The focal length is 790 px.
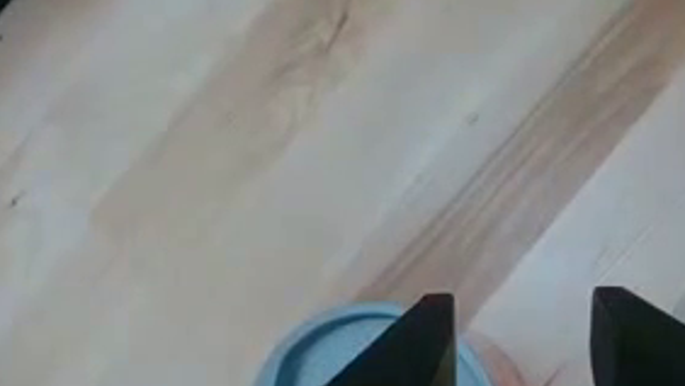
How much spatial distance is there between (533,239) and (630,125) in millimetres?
48

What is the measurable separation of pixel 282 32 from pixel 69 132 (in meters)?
0.093

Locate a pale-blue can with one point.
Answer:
(312, 365)

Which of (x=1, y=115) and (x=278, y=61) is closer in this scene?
(x=278, y=61)

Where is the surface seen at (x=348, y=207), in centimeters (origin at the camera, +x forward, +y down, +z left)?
(26.8, 0.5, -0.3)

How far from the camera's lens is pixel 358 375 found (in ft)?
0.258

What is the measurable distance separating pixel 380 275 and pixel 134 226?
0.096 meters

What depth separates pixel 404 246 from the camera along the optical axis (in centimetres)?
25.7

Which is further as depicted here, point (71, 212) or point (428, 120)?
point (71, 212)

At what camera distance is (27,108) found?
1.073 ft

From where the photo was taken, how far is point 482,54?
0.263 m

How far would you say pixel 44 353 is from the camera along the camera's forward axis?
298 millimetres

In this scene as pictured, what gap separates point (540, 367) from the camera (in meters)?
0.233

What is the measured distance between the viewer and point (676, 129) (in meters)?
0.233

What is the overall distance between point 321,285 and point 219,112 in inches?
3.01

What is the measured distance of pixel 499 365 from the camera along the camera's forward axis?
0.780 ft

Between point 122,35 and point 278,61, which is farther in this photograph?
point 122,35

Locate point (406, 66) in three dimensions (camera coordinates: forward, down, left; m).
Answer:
(0.272, -0.044, -0.023)
